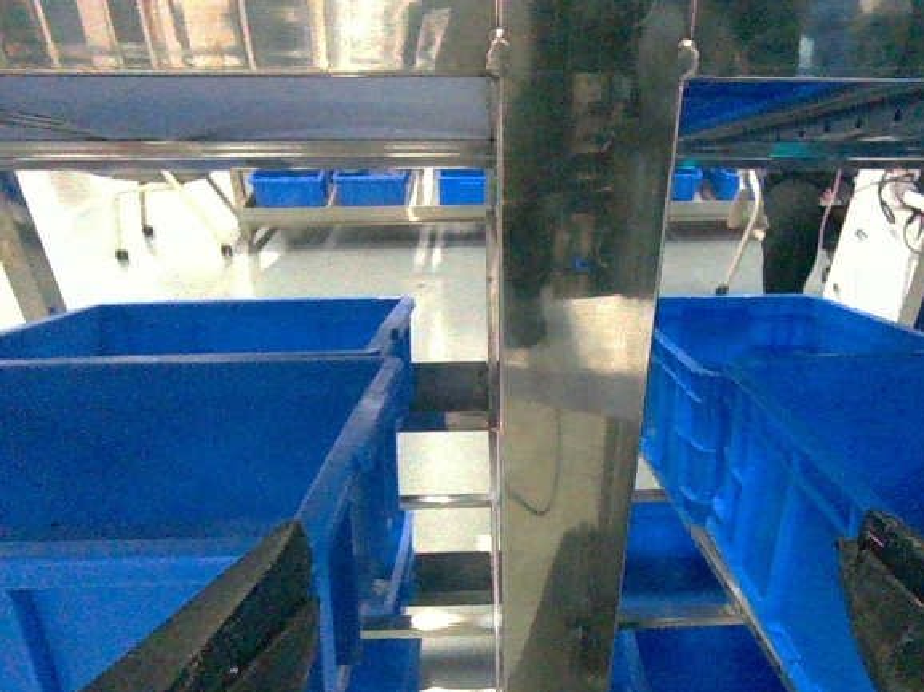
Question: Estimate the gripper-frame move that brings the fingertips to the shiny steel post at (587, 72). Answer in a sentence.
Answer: Go 4 mm to the right, 61 mm up and 67 mm forward.

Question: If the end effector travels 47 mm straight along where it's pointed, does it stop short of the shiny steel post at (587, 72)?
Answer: yes

